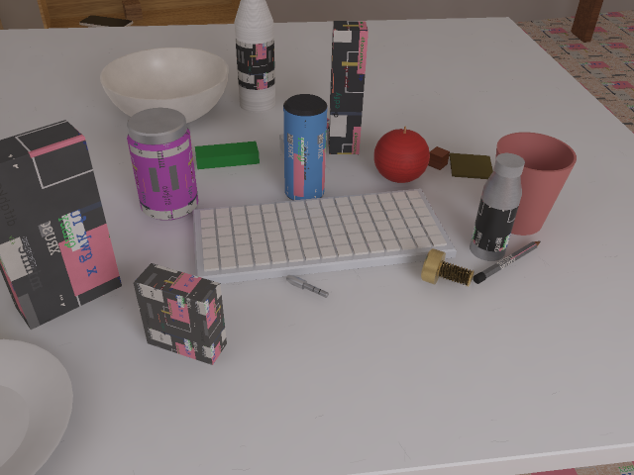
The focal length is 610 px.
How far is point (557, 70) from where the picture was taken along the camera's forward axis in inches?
45.23

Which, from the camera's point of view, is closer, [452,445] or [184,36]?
[452,445]

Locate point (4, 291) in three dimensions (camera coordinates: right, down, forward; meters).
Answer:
(-0.340, 0.059, 0.660)

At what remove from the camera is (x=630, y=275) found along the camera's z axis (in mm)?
702

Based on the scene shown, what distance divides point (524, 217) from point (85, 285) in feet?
1.668

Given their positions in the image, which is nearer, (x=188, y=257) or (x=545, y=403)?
(x=545, y=403)

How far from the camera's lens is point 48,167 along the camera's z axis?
542mm

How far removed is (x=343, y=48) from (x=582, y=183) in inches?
15.09

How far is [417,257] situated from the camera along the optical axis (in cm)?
70.6

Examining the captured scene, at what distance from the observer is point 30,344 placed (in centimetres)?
57.6

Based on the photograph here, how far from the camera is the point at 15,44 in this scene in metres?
1.193

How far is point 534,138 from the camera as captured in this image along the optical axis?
29.57 inches

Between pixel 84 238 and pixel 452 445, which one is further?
pixel 84 238

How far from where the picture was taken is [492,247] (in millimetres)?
703

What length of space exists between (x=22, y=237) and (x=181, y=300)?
0.531ft

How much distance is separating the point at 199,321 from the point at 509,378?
0.300 metres

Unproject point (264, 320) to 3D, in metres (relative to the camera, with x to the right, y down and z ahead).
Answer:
(-0.056, 0.087, 0.635)

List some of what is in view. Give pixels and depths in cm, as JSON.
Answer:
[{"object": "cup", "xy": [538, 181], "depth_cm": 69.2}, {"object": "block", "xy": [439, 157], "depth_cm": 85.8}, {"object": "tile", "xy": [471, 165], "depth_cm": 87.2}, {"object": "bolt", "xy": [444, 269], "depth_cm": 66.7}]
